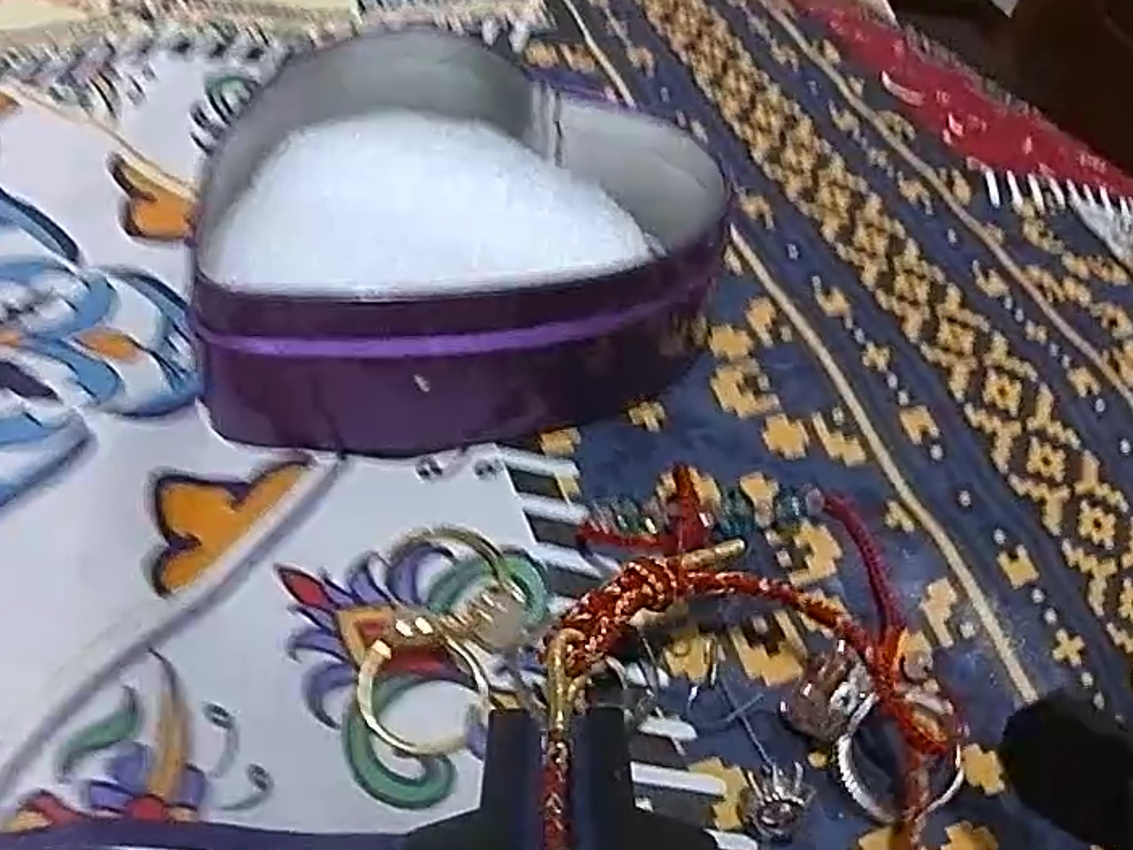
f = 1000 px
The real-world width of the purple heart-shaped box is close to 8.9 cm.
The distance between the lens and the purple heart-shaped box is 15.8 cm.
